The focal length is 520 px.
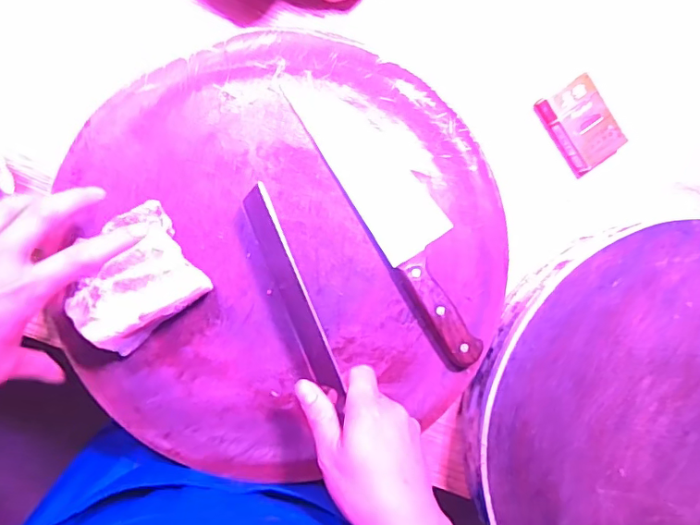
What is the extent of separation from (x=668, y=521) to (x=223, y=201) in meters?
0.500

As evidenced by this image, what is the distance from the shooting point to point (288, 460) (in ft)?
1.520

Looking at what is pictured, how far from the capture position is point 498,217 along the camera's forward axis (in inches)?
18.93

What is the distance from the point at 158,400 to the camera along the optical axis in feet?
1.510

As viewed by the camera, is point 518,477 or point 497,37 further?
point 497,37

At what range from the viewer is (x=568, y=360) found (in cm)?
44.5

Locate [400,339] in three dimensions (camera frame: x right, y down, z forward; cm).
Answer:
(4.8, 7.1, 47.7)

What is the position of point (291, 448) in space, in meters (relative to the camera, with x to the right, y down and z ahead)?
(-0.051, 0.165, 0.463)

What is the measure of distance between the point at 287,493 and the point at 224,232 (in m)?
0.226

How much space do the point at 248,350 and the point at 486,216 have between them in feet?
0.823

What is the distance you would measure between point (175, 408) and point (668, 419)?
45.1cm

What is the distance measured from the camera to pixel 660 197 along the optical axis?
0.540m

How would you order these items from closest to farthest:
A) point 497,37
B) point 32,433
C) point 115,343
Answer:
point 115,343 → point 497,37 → point 32,433

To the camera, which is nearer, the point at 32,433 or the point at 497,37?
the point at 497,37

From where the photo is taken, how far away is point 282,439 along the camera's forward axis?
1.524 ft

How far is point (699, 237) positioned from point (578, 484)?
25.3cm

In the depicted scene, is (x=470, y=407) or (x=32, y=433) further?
(x=32, y=433)

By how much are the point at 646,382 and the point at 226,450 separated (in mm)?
390

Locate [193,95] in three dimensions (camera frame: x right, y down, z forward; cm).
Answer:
(-13.5, -14.5, 46.1)

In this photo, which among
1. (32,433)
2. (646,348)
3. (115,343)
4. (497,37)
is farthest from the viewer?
(32,433)

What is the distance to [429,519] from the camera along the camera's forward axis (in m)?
0.345

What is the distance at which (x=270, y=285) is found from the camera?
467 mm

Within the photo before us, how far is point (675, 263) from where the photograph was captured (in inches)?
17.88
